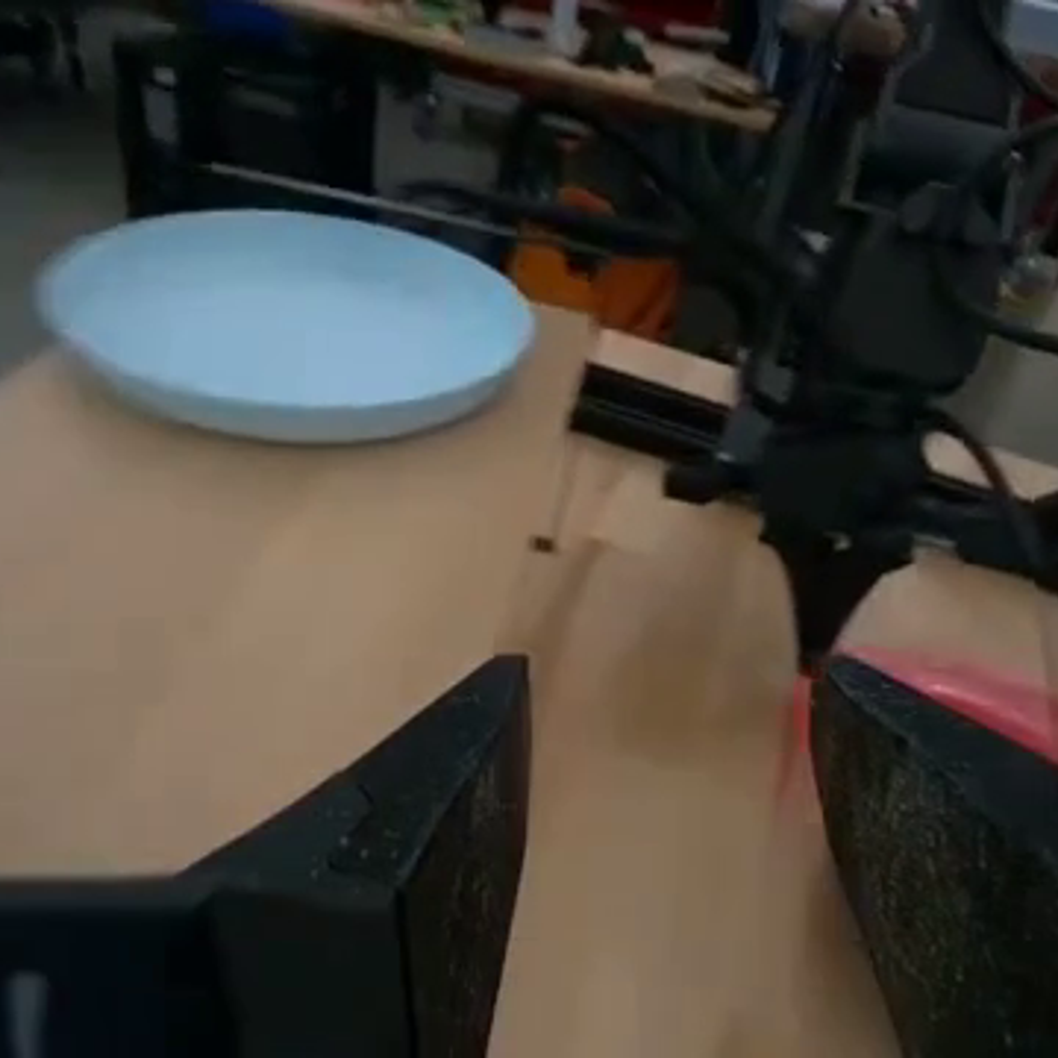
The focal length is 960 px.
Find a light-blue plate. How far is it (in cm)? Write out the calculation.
Location: (310, 327)
Opposite edges: (51, 327), (533, 327)
Size in the image = 533 - 51 = 482 px
True size ≈ 18.2 cm
Distance from the camera = focal length * true size / size in the image = 960 * 18.2 / 482 = 36.2 cm
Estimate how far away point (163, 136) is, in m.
2.956
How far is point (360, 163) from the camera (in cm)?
309.0
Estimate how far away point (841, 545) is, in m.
0.470
